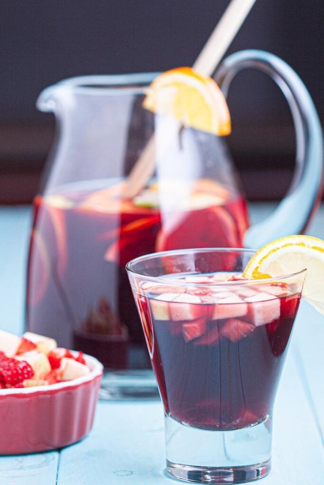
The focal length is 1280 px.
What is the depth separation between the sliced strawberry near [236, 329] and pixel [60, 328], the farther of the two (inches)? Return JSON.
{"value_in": 6.0}
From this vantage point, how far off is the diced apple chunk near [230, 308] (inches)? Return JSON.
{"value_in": 26.0}
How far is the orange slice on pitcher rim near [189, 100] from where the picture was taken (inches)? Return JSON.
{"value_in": 32.0}
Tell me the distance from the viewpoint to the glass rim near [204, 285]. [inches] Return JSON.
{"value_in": 26.1}
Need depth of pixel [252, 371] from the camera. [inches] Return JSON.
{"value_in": 26.7}
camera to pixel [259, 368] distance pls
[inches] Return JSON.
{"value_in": 26.7}
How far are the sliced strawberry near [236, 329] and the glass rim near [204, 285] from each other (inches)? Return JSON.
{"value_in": 1.1}
